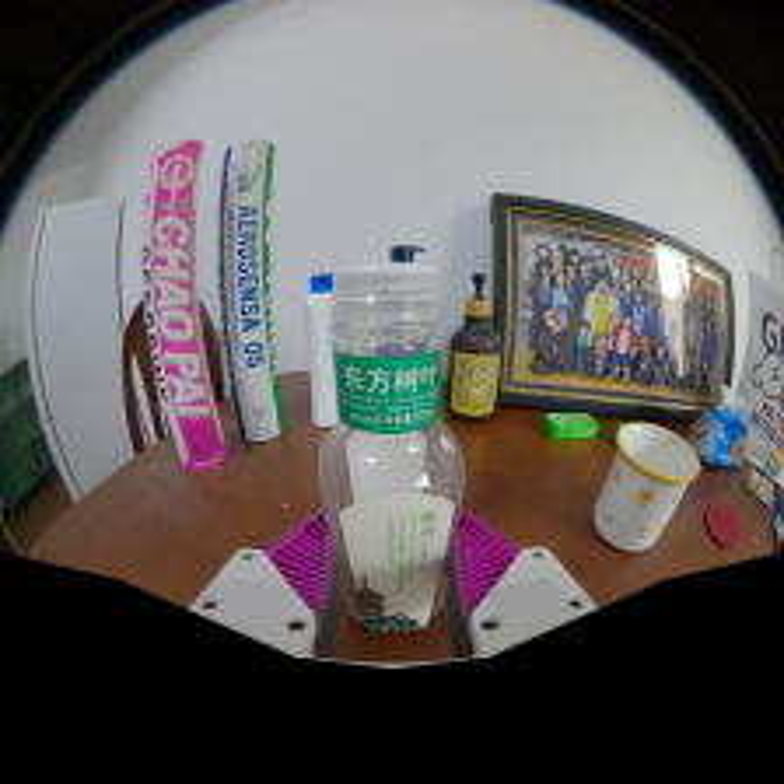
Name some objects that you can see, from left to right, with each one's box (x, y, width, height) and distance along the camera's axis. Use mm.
- pink shuttlecock tube: [144, 140, 84, 332]; 227 mm
- white bottle with blue cap: [304, 273, 36, 154]; 351 mm
- brown pump bottle: [448, 273, 52, 147]; 378 mm
- framed group photo: [490, 192, 245, 228]; 402 mm
- green box: [542, 413, 60, 28]; 367 mm

